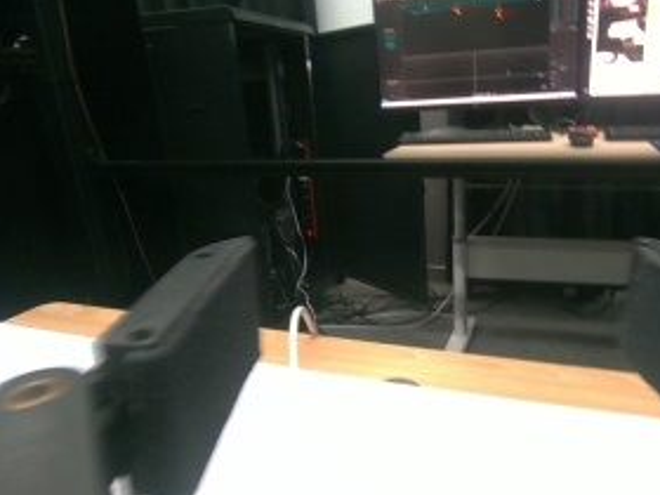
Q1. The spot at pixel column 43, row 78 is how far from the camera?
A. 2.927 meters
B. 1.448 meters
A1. B

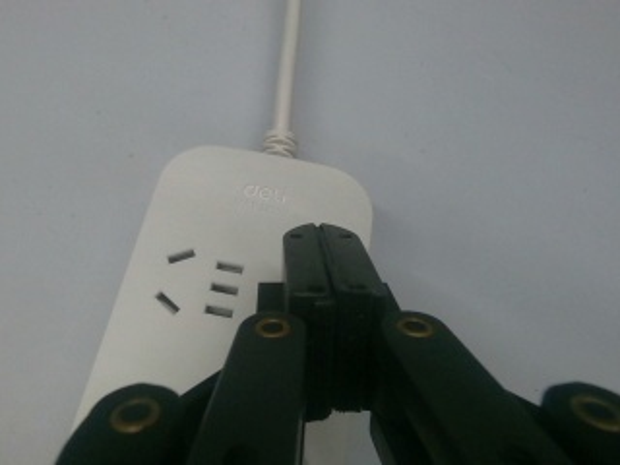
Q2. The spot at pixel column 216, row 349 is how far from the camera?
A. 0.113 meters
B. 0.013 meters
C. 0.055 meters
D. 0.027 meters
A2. A

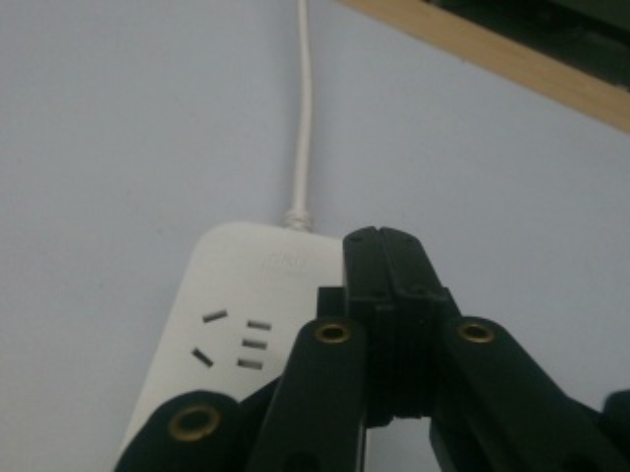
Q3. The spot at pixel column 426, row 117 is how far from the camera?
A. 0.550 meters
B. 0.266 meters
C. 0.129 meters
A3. B

